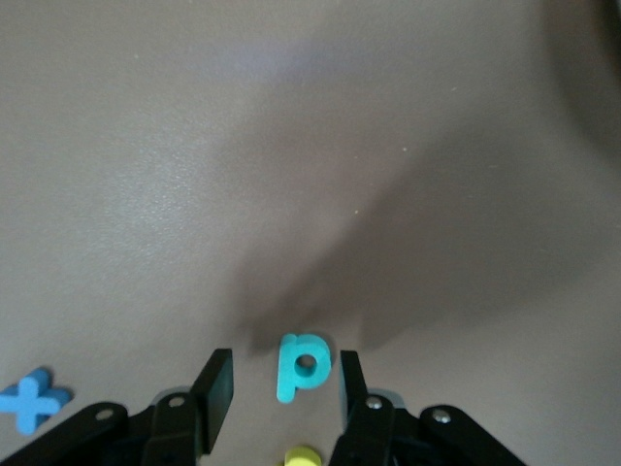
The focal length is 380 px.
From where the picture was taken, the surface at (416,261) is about 17.2 cm away.
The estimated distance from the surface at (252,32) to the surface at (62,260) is 12.9 cm.
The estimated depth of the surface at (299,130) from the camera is 15.9 cm.
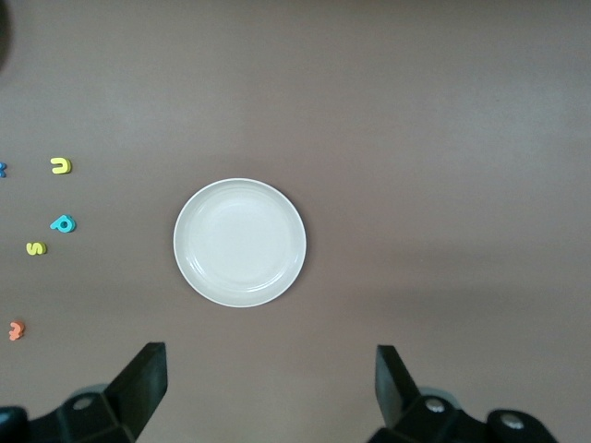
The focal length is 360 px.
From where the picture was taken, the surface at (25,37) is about 51.5 cm away.
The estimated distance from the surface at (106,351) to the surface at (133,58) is 46.6 cm.
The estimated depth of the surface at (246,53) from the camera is 51.6 cm.
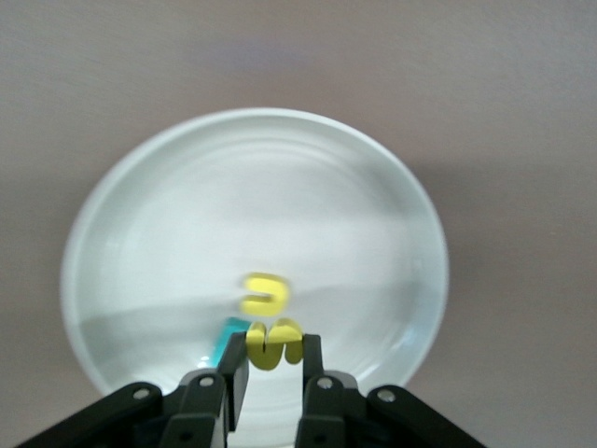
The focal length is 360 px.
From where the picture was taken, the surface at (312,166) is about 19.0 cm away.
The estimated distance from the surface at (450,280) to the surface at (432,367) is 6.4 cm.
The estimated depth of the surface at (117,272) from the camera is 18.8 cm.
